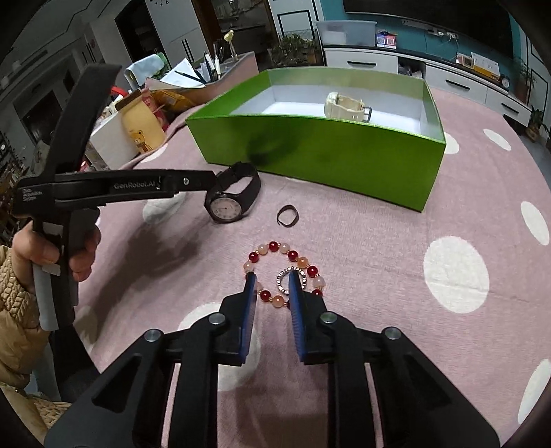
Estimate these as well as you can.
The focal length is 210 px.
Operator: Distance between the pink dotted cloth seen at (379, 241) and the surface at (251, 125) please
Answer in millimeters.
Robot: 155
Operator: camera to the black watch seen at (227, 203) distance pls
Answer in millimeters.
Robot: 190
Operator: Tell me how far into the scene the pink dotted cloth seen at (379, 241) sits, measured from the camera. Answer in millimeters.
Robot: 155
Operator: What's the 3D distance the surface at (419, 373) to the surface at (216, 272), in millimeters?
Robot: 161
Operator: What depth would a depth sensor at the camera report for the surface at (260, 224), in millimeters?
Robot: 193
Operator: Please report the distance between the lens and the surface at (419, 373). Answer in millimeters.
Robot: 41
